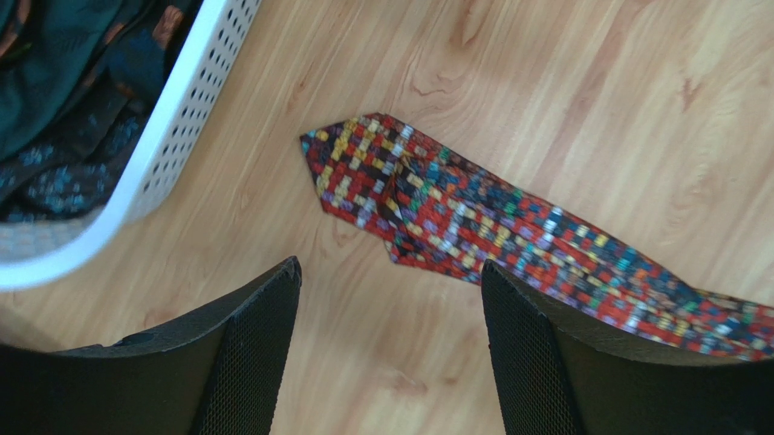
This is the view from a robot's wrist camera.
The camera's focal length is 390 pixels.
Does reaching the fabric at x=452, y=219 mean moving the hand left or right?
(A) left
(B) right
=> (B)
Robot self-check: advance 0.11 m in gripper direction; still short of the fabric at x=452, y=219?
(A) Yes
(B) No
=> (B)
